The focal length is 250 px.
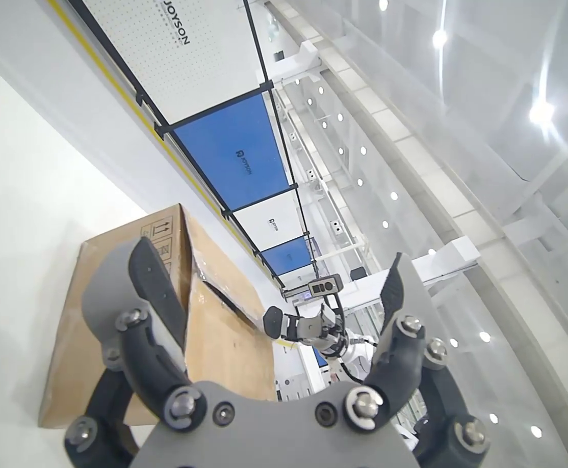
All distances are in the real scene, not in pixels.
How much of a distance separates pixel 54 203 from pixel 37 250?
3.14 inches

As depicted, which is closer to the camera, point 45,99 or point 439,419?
point 439,419

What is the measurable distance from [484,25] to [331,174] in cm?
481.6

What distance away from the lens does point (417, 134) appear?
5667mm

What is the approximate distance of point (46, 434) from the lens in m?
0.204

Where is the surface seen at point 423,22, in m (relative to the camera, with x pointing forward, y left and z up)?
(4.607, -2.713, 4.117)

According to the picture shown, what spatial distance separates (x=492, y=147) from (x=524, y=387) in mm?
4692

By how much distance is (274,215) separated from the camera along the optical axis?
12.625 ft

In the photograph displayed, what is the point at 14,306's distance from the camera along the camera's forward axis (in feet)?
0.733

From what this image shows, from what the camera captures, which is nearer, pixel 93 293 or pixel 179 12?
pixel 93 293

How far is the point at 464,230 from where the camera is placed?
487.6cm

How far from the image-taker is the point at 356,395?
5.8cm

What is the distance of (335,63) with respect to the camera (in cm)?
663.1

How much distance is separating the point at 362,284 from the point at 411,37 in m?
5.505

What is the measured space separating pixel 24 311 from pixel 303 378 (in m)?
1.822

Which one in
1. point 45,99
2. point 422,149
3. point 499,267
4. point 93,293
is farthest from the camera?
point 422,149

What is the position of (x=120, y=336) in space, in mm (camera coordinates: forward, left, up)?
(73, 52, -33)

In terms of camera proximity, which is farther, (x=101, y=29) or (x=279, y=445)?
(x=101, y=29)

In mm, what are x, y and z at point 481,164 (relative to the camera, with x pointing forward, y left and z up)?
(4643, -3774, 1338)

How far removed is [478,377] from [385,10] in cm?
844.2

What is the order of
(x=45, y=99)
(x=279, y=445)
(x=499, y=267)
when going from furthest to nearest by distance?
1. (x=499, y=267)
2. (x=45, y=99)
3. (x=279, y=445)

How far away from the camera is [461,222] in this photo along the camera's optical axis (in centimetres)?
494.6

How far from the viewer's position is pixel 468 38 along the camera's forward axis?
409.5cm
